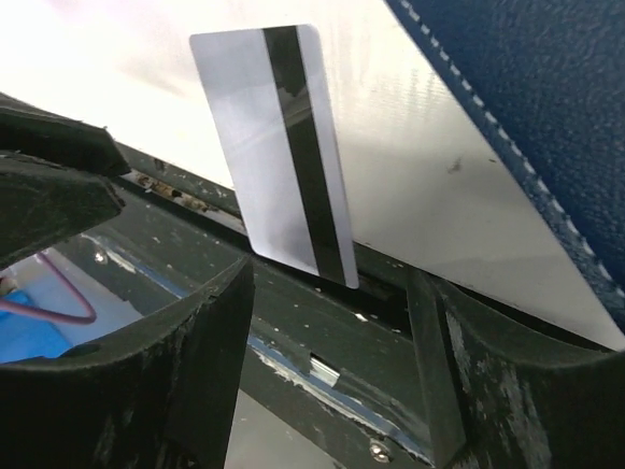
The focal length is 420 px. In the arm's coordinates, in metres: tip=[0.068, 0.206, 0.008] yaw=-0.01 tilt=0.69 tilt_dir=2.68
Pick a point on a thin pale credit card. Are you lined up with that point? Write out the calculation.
Thin pale credit card: at (264, 82)
Where the gripper would land if lowered vertically: (330, 268)
Gap right in the image ≈ -0.022 m
Gap up in the image ≈ 0.063 m
Image right, in the arm's axes = (cos(yaw), sin(yaw)) = (cos(-0.01), sin(-0.01)) = (1.000, -0.010)
Image up, in the arm's axes = (-sin(yaw), cos(yaw)) = (0.010, 1.000)
Move = gap right × image right + gap up × image up = -0.022 × (1.000, -0.010) + 0.063 × (0.010, 1.000) = (-0.021, 0.063) m
Goal = tip + move = (0.068, 0.206) + (-0.021, 0.063) = (0.047, 0.269) m
Length of the move = √((-0.021)² + 0.063²) = 0.066 m
Lined up (within 0.02 m)? 0.066 ≥ 0.02, so no
